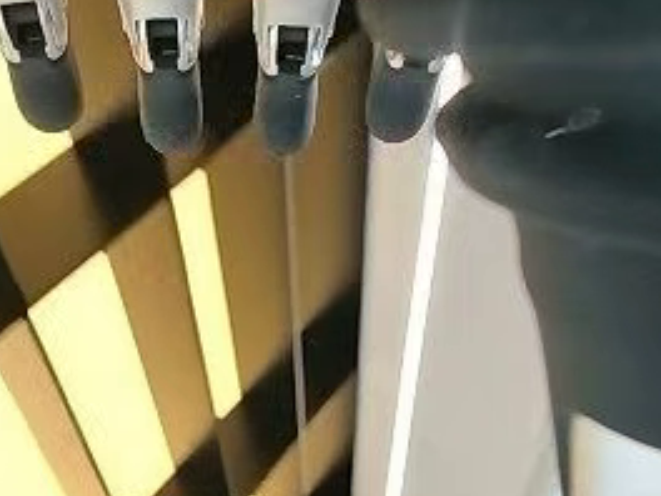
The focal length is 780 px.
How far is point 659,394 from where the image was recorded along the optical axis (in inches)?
3.28

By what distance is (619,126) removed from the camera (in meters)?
0.066

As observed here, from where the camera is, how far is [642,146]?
6.6cm

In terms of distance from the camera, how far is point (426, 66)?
159 mm

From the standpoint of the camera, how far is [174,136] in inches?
7.60

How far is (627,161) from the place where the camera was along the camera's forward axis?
0.067 m

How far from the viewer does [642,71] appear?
0.206 ft
